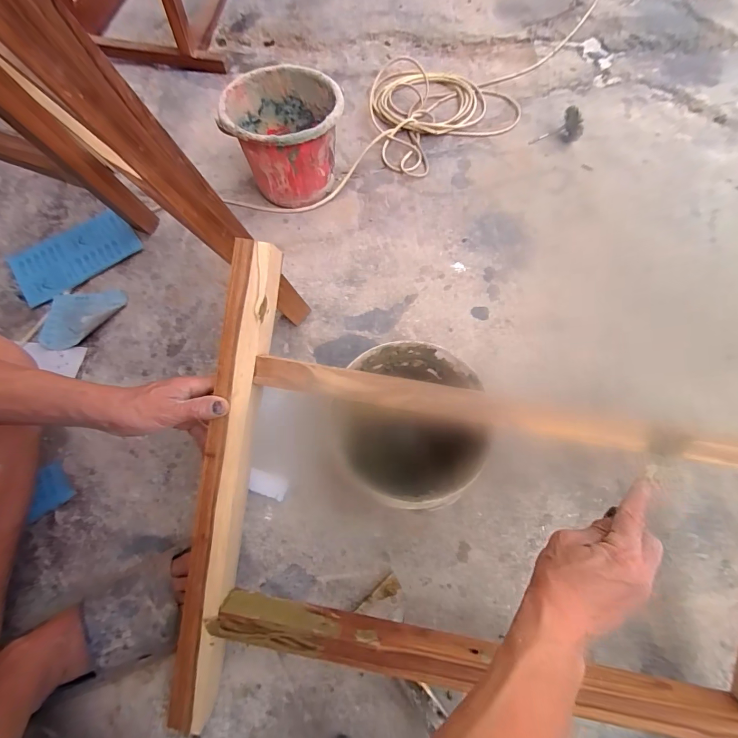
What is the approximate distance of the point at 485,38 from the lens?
1093 millimetres

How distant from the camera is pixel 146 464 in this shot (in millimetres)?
551

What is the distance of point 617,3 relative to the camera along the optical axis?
1.226 meters

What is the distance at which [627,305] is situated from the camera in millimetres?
692

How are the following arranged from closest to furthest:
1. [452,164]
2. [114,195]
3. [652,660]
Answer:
[652,660], [114,195], [452,164]

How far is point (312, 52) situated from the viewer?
1.064 metres

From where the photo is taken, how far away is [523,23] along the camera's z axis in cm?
112.6

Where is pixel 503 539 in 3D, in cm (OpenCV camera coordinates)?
(19.7, 25.0, 52.3)

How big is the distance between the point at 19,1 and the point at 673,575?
86.3cm

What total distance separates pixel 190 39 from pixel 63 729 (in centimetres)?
149.4

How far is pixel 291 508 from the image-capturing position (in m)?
0.522

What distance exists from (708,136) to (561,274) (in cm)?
64.9

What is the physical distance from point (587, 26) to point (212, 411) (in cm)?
163.1

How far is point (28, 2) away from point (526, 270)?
733mm

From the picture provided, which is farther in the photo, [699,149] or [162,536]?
[699,149]

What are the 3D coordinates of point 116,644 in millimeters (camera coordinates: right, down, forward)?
(-286, 312, 403)

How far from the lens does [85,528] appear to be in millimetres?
520

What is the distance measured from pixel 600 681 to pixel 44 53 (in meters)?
0.724

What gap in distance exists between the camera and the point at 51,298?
691mm

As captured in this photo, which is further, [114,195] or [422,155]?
[422,155]

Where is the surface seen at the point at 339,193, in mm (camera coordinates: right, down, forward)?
(-66, -387, 788)

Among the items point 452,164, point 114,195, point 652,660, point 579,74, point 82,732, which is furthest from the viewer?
point 579,74

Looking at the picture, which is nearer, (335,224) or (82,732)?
(82,732)
